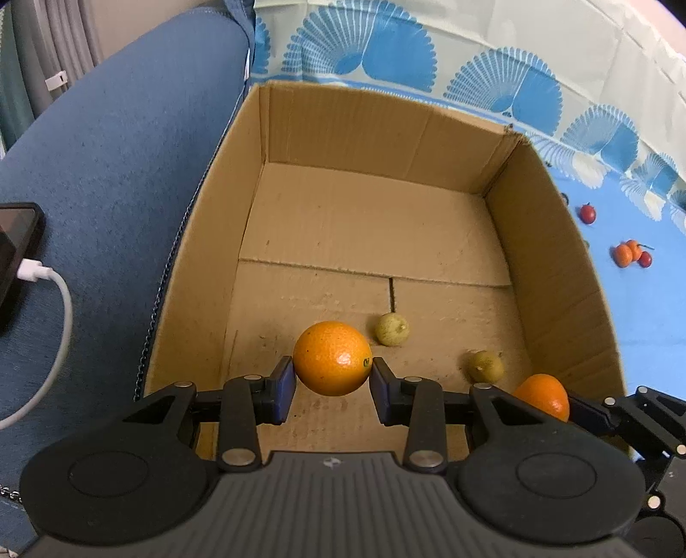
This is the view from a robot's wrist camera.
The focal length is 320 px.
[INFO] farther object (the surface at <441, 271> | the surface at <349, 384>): The surface at <441, 271>
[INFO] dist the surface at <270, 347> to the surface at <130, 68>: 31.3 centimetres
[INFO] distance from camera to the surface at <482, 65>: 41.5 centimetres
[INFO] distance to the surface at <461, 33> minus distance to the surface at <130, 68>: 15.8 centimetres
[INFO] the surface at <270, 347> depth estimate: 23.1 centimetres
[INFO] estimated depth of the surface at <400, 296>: 26.8 centimetres
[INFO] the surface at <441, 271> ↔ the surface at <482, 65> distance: 42.7 centimetres
